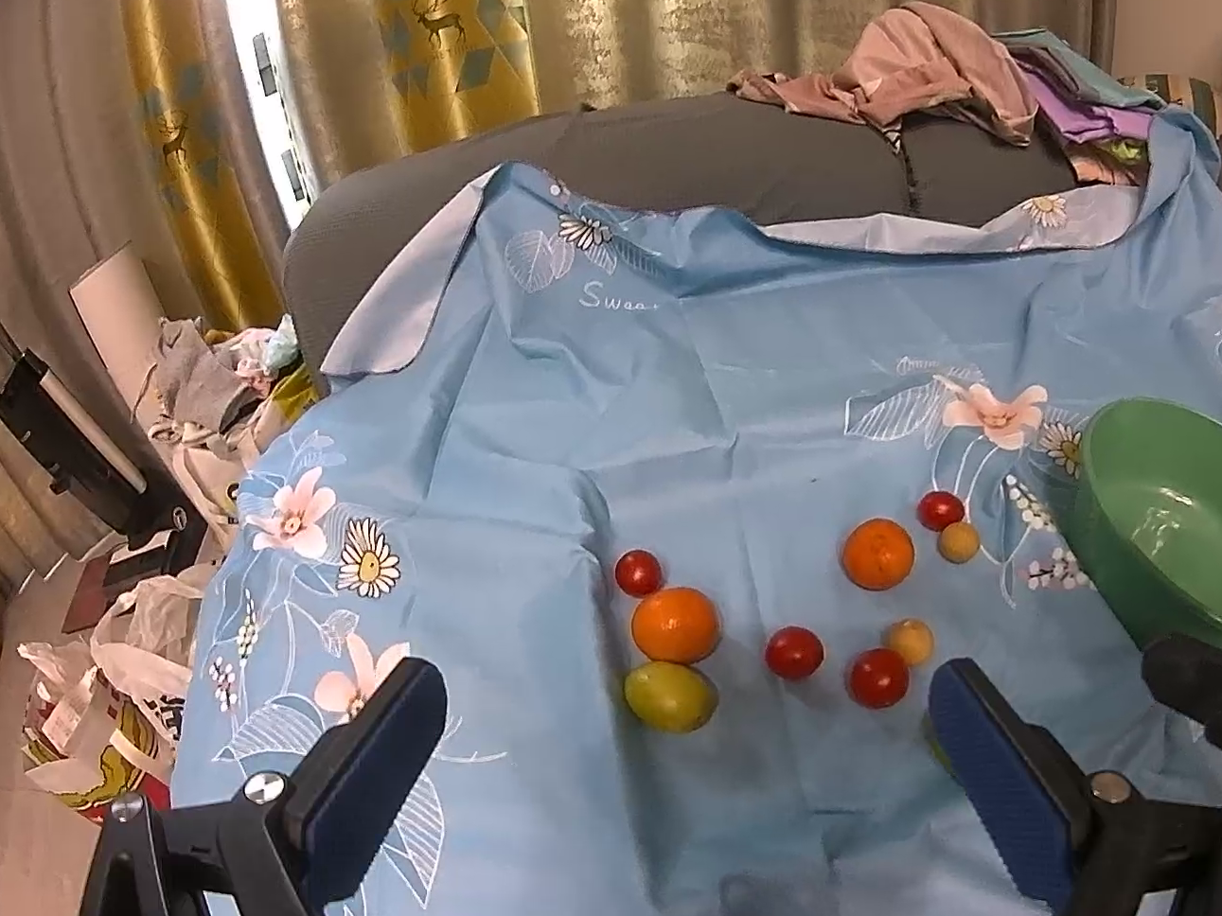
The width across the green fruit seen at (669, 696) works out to 5 cm.
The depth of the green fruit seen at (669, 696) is 27 cm.
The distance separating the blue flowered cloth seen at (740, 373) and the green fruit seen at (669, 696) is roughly 29 cm.
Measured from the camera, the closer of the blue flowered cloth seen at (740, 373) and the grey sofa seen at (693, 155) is the blue flowered cloth.
